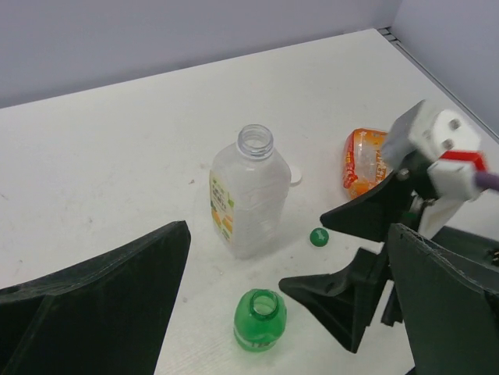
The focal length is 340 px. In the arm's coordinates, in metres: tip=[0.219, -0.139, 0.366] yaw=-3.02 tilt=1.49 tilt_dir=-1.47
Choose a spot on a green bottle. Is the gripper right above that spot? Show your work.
Green bottle: pixel (260, 314)
Spot straight below the gripper: (248, 342)
Error right in the picture ≈ 0.008 m
Error up in the picture ≈ 0.018 m
Picture right, in the arm's axes = (cos(yaw), sin(yaw)) = (cos(-3.02), sin(-3.02)) = (-0.993, -0.121)
Picture up, in the arm's axes = (-sin(yaw), cos(yaw)) = (0.121, -0.993)
Move = error right * picture right + error up * picture up = 0.008 * (-0.993, -0.121) + 0.018 * (0.121, -0.993) = (-0.006, -0.019) m
Target = tip + move = (0.219, -0.139) + (-0.006, -0.019) = (0.213, -0.158) m
Distance to move = sqrt((-0.006)^2 + (-0.019)^2) = 0.01992 m
Lined up (within 0.02 m)? 0.01992 < 0.02, so yes
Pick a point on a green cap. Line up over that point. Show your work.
Green cap: pixel (320, 242)
Spot straight below the gripper: (248, 342)
Error right in the picture ≈ 0.106 m
Error up in the picture ≈ 0.170 m
Picture right, in the arm's axes = (cos(yaw), sin(yaw)) = (cos(-3.02), sin(-3.02)) = (-0.993, -0.121)
Picture up, in the arm's axes = (-sin(yaw), cos(yaw)) = (0.121, -0.993)
Move = error right * picture right + error up * picture up = 0.106 * (-0.993, -0.121) + 0.170 * (0.121, -0.993) = (-0.085, -0.182) m
Target = tip + move = (0.219, -0.139) + (-0.085, -0.182) = (0.134, -0.321) m
Distance to move = sqrt((-0.085)^2 + (-0.182)^2) = 0.201 m
Already lined up (within 0.02 m)? 0.201 >= 0.02, so no
